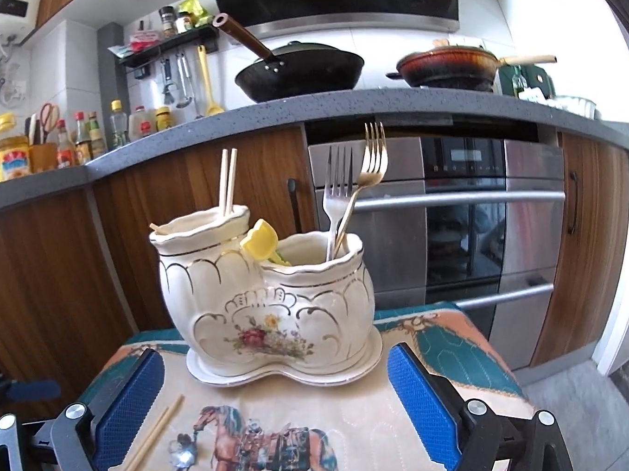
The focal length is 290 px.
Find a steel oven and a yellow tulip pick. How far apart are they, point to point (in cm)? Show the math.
Steel oven: pixel (460, 222), depth ≈ 45.4 cm
Yellow tulip pick: pixel (259, 241), depth ≈ 18.7 cm
Gap across the image ≈ 36.6 cm
Depth gap = 45.4 − 18.7 = 26.7 cm
Distance = √(gap across the image² + depth gap²) = √(36.6² + 26.7²) = 45.3 cm
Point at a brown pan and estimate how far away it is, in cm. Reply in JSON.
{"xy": [466, 68], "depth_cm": 46.1}
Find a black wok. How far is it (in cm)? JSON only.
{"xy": [298, 68], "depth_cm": 53.4}
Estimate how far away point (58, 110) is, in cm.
64.6
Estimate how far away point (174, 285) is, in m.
0.202
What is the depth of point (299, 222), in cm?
47.8
